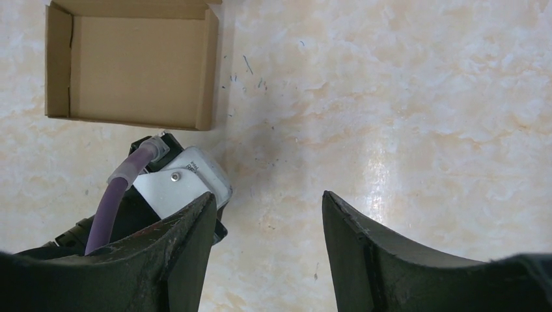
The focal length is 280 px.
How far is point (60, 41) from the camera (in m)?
0.343
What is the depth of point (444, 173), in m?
0.302
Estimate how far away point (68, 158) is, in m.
0.373
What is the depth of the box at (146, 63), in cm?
33.8
